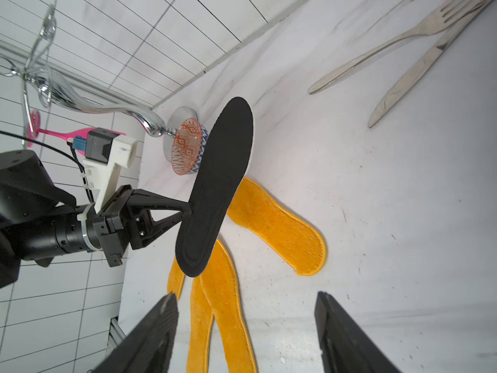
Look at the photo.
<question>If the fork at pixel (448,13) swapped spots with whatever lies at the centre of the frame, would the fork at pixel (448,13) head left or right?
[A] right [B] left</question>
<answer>B</answer>
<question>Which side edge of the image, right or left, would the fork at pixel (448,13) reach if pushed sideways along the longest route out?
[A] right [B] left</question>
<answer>B</answer>
